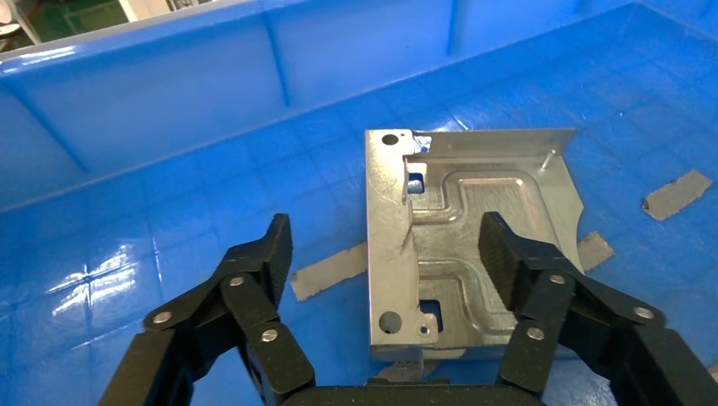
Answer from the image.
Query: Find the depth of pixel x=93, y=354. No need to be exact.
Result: ~22 cm
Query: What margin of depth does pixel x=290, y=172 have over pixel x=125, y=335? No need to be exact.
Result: ~8 cm
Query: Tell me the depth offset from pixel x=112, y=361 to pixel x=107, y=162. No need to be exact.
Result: ~8 cm
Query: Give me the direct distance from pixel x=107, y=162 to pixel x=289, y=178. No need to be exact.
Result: ~15 cm
